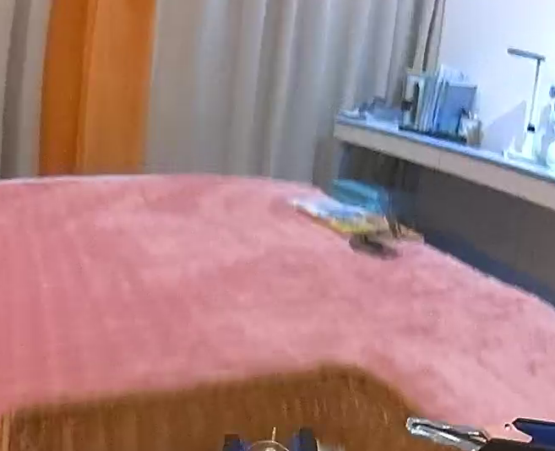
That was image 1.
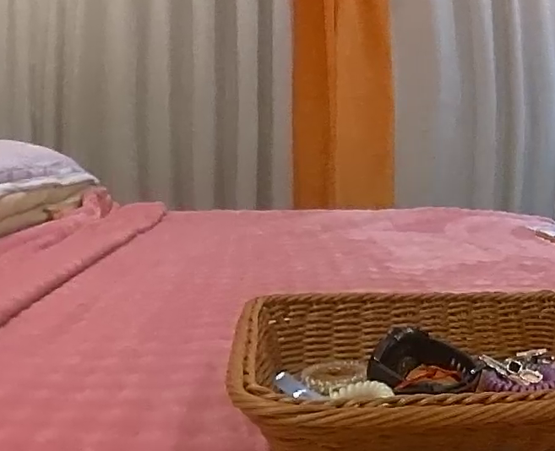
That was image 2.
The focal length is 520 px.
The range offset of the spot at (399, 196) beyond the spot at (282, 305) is 6 feet.
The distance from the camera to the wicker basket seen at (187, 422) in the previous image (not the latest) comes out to 1 foot.
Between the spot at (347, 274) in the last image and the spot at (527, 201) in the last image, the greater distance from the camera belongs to the spot at (527, 201) in the last image.
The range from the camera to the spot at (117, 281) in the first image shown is 2 feet.
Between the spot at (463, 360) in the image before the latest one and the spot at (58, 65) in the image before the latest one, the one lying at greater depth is the spot at (58, 65) in the image before the latest one.
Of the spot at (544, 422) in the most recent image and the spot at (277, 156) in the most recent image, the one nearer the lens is the spot at (544, 422) in the most recent image.
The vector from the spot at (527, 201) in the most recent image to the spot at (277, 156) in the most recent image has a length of 4 feet.
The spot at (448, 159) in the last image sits 7 feet from the camera.
